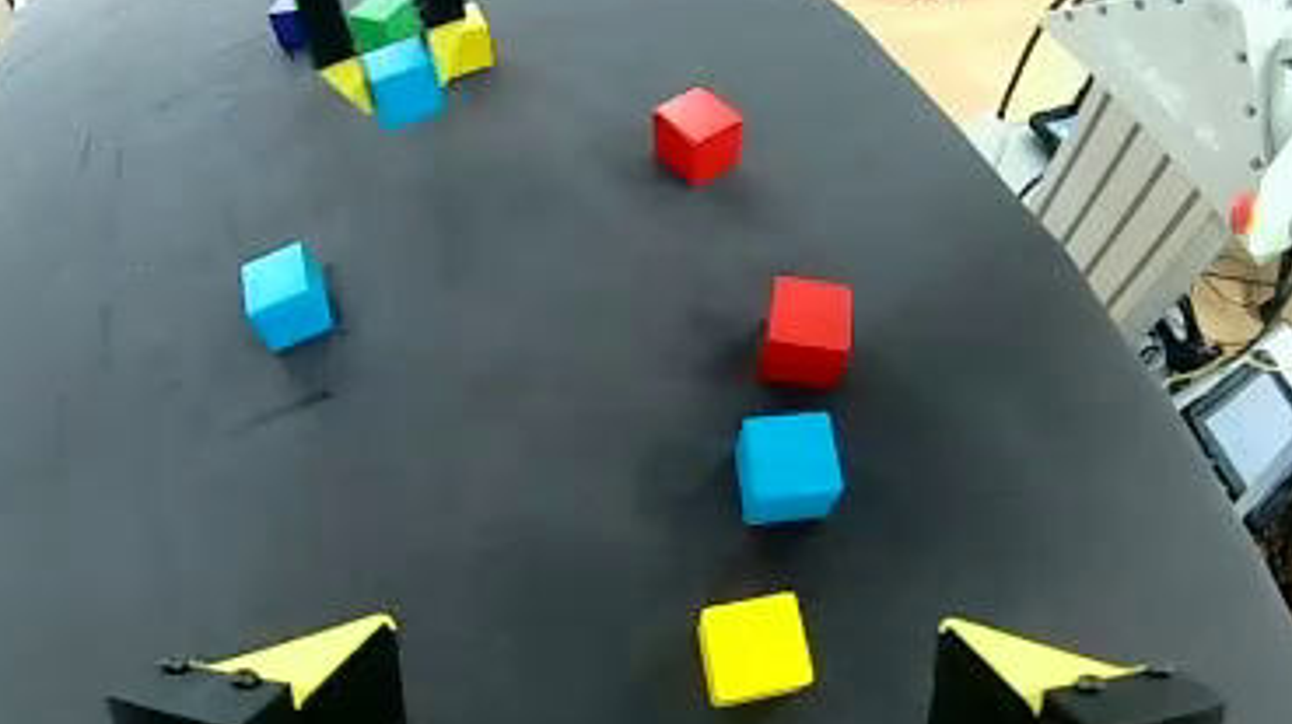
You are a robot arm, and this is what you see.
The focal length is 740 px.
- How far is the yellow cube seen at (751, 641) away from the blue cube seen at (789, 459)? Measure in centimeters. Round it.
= 6
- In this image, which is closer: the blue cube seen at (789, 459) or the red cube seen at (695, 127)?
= blue cube
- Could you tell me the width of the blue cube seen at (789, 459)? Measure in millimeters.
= 34
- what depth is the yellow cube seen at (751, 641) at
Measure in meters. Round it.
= 0.21
